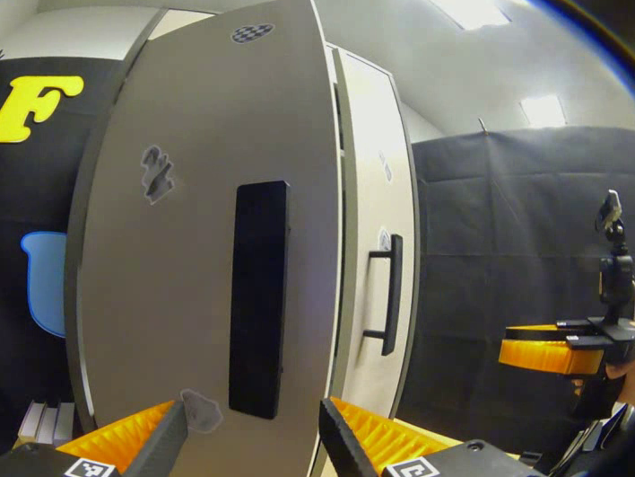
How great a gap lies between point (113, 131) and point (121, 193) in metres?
0.101

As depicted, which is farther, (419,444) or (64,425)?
(64,425)

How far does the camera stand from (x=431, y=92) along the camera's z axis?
2.086m

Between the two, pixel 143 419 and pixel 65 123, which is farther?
pixel 65 123

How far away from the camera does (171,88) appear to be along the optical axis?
21.4 centimetres

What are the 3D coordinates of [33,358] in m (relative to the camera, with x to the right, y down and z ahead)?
(-0.680, 0.324, 0.378)

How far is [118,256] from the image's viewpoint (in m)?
0.197

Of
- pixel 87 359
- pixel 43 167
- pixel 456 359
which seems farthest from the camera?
pixel 456 359

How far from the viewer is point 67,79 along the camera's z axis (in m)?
0.489

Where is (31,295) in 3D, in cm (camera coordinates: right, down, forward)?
(-66.5, 13.7, 41.2)

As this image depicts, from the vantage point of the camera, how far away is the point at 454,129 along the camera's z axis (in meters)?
2.582

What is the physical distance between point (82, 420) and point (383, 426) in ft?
1.094

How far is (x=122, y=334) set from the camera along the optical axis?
184 millimetres

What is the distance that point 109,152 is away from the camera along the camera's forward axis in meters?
0.226

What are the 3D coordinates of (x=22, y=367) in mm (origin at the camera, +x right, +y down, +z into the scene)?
(-710, 352, 347)

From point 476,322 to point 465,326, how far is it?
55 millimetres

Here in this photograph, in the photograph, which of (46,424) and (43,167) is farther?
(43,167)

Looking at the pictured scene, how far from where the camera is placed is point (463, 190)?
118.6cm

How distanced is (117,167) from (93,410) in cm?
30.4

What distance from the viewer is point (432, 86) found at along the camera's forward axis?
2007 millimetres

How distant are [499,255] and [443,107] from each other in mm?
1954

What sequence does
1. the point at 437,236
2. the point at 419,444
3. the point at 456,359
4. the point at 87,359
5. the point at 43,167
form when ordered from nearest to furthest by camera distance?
the point at 419,444
the point at 87,359
the point at 43,167
the point at 456,359
the point at 437,236

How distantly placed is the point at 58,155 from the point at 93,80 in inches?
12.70
